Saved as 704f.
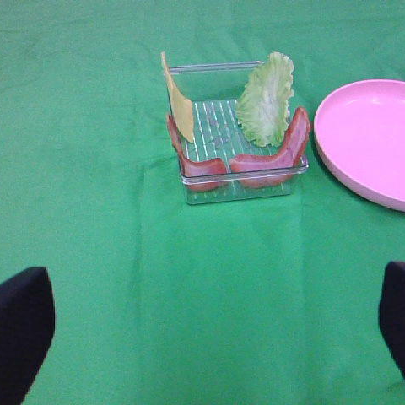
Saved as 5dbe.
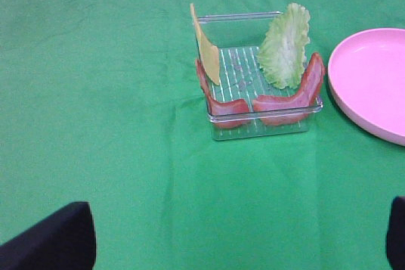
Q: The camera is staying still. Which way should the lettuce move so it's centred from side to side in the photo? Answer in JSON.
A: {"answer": "left"}
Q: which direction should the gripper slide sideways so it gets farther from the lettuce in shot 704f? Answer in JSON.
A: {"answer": "left"}
